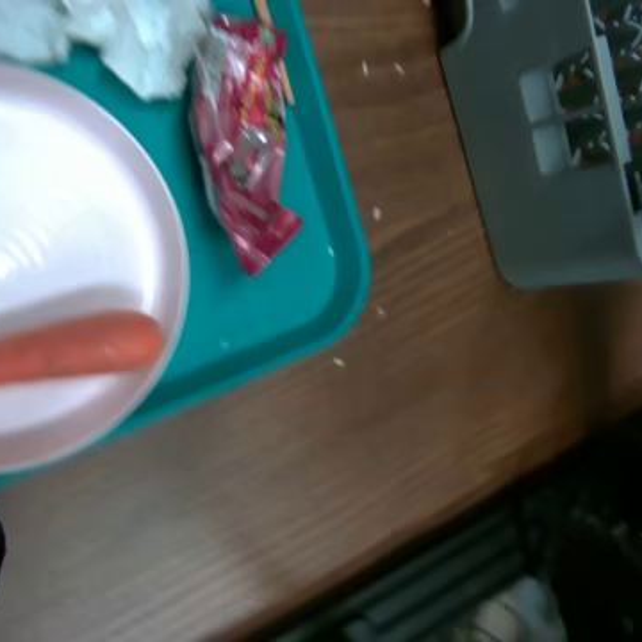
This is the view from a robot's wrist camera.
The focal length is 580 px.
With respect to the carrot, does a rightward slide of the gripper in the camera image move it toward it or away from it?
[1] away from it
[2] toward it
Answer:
1
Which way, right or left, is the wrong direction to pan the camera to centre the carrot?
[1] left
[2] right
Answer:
2
